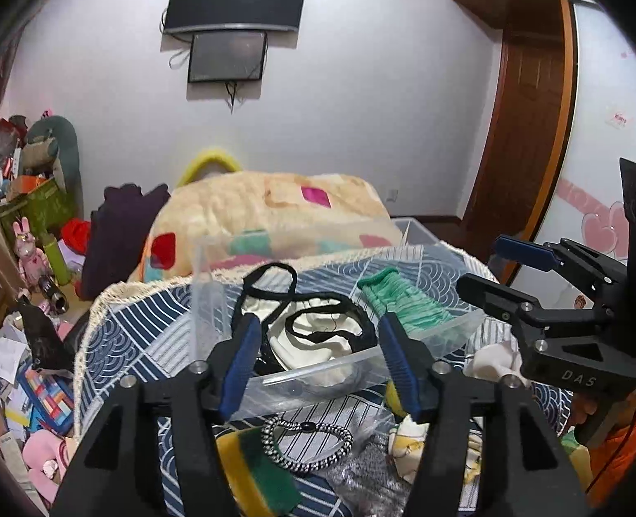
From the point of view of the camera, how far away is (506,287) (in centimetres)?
11.3

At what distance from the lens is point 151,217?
0.574 metres

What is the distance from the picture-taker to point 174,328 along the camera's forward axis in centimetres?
22.9

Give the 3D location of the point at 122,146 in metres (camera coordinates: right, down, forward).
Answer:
(-1.113, -0.624, 1.018)

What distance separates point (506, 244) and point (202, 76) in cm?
138.8

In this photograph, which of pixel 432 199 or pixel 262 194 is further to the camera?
pixel 432 199

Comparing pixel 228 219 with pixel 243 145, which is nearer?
pixel 228 219

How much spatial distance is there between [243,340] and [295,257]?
19.8 centimetres

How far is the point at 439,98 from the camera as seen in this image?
1452 millimetres

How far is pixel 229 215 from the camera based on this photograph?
1.985 feet

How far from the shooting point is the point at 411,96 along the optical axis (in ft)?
4.601

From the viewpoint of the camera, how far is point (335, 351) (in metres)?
0.202

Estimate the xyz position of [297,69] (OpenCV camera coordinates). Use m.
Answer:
(-0.115, -1.046, 1.122)

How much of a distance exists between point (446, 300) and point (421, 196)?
1911mm

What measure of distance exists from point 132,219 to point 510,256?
75.3 centimetres

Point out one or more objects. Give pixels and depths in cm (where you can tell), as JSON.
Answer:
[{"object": "clear plastic bin", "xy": [444, 332]}, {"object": "blanket-covered bed", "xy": [262, 210], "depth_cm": 62.8}]

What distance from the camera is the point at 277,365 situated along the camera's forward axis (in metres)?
0.178
